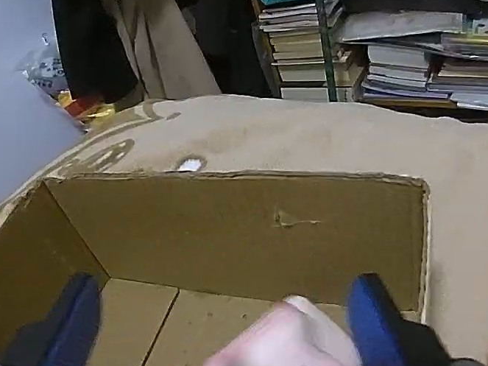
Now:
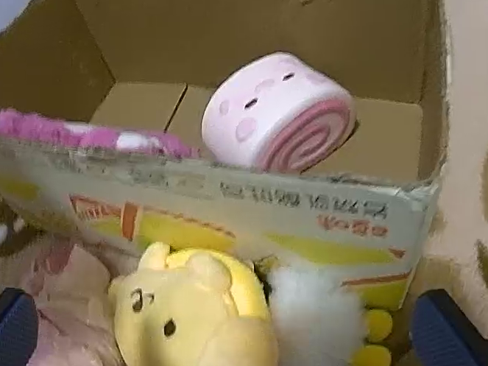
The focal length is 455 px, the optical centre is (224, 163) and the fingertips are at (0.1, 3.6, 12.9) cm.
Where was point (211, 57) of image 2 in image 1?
[200, 268]
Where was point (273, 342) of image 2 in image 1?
out of view
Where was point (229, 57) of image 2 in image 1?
[218, 269]
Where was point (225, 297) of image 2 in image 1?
out of view
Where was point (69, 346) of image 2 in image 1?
out of view
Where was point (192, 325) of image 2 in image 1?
out of view
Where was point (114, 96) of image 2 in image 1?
[108, 293]
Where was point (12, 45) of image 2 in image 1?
out of view
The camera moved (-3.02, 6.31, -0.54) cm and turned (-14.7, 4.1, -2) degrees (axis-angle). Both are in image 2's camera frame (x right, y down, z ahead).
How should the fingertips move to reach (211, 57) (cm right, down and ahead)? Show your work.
In image 1: (200, 268)
Lens distortion: small
Corrected for the turn = (200, 268) rotated by (14.7, -4.1, 2) degrees = (166, 148)
Parallax in y = 148 - 57 = 91 px
Pixels from centre = 148 - 163 = -15 px
Depth = (focal length * move down - pixels from centre * move ahead) / parallax = (455 * 6.31 - (-15) * (-0.54)) / 91 = (2871.05 - 8.1) / 91 = 2862.95 / 91 = 31.5 cm
Right of the camera = (x - centre x) * depth / focal length = (211 - 224) * 31.5 / 455 = -0.9 cm
Down from the camera = (y - centre y) * depth / focal length = (57 - 163) * 31.5 / 455 = -7.3 cm
From the fingertips = (right, down, depth) - fingertips = (-0.9, -7.3, 31.5) - (0.1, 3.6, 12.9) = (-1.0, -10.9, 18.6) cm
Between the fingers? no
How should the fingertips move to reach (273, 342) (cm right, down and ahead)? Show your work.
In image 1: out of view, so can't triangulate
Estimated depth ~ 14.6 cm
Right of the camera ~ 1.7 cm
Down from the camera ~ 6.1 cm
From the fingertips = (right, down, depth) - fingertips = (1.7, 6.1, 14.6) - (0.1, 3.6, 12.9) = (1.6, 2.5, 1.7) cm
Between the fingers? no
